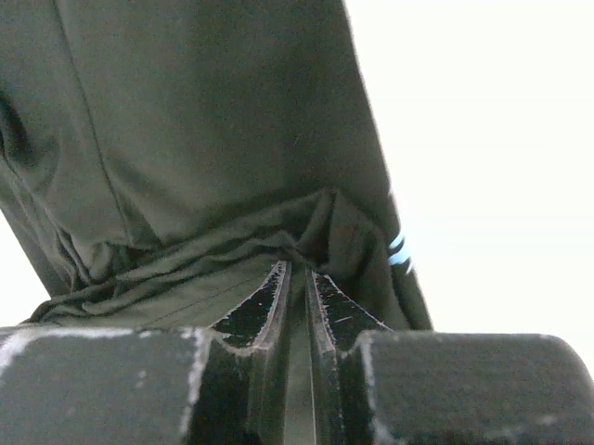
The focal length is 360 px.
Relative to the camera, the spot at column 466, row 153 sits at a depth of 11.5 centimeters.
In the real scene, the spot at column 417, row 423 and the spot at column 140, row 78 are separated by 15.0 centimeters, point to point.
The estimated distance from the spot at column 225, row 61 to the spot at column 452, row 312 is 12.4 centimeters.
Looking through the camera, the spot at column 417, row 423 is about 3.0 centimeters away.
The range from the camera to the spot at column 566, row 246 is 11.4 centimeters.
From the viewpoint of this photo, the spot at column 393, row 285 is 13.9 centimeters away.
